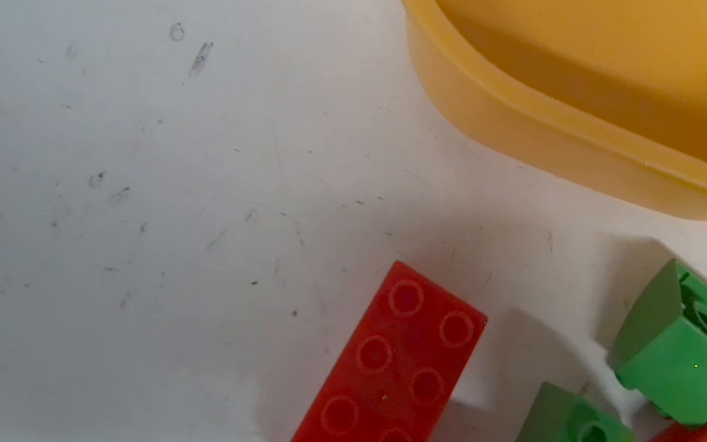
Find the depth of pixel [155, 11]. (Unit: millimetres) 182mm
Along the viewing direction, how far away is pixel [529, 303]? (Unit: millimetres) 164mm
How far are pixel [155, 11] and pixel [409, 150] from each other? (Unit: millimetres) 88mm
